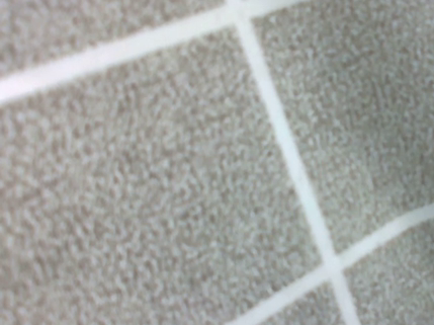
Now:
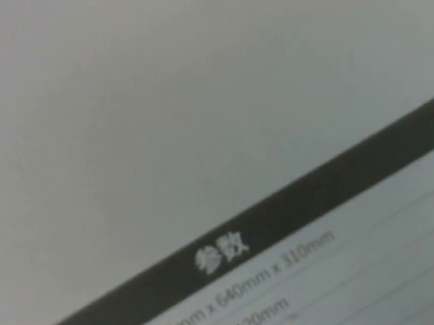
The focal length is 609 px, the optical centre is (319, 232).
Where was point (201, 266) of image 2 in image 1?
out of view
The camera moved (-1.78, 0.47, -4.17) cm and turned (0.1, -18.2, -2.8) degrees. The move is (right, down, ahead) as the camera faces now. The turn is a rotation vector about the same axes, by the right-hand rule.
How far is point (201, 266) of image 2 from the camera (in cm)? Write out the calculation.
In image 1: out of view, so can't triangulate
Depth by eye ~ 11.0 cm
